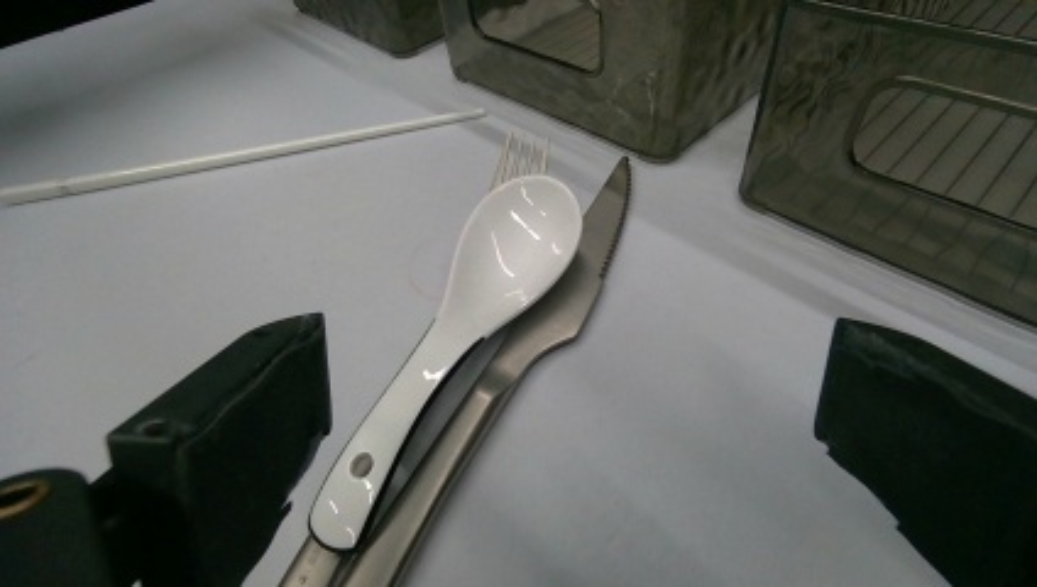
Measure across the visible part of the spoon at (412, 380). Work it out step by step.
Physical span ≈ 12.9 cm
Opposite edges: (311, 513), (561, 184)
Span in the image = √((561 − 311)² + (513 − 184)²) = 413 px
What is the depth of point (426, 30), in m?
0.329
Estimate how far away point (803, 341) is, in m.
0.162
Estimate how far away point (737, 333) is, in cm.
16.7
